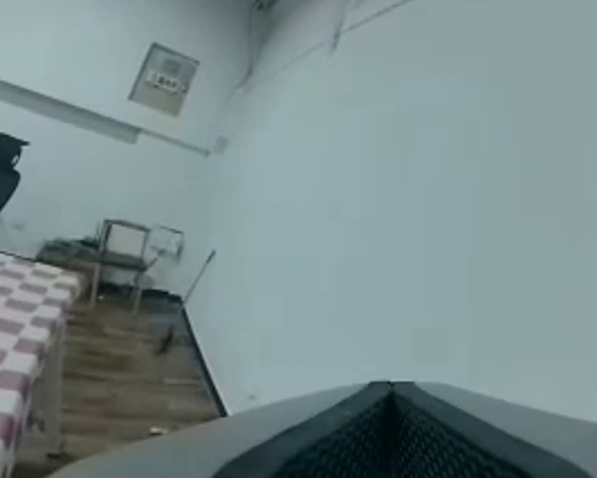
The surface at (212, 250) sits 2.60 m from the camera.
The distance from the camera to the surface at (135, 306) is 2.76 m.
Comparing the surface at (90, 351) with the surface at (212, 214), the object at greater depth is the surface at (212, 214).
From the camera's viewpoint, the closer of the surface at (133, 355) and the surface at (586, 263) is the surface at (586, 263).
Along the camera's viewing axis, the surface at (268, 138) is 2.12 m out.
